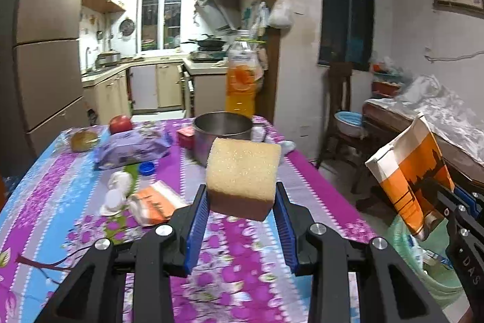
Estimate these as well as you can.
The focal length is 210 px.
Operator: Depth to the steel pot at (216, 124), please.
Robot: 534mm
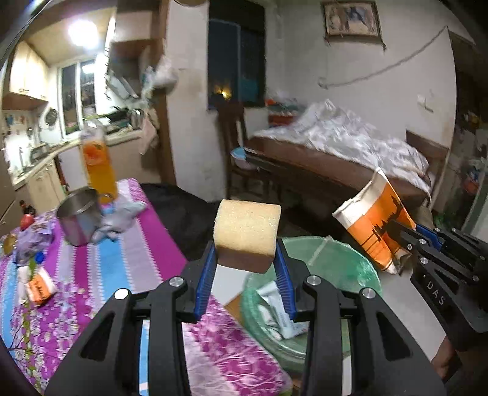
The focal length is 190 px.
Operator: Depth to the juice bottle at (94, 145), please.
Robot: 378mm
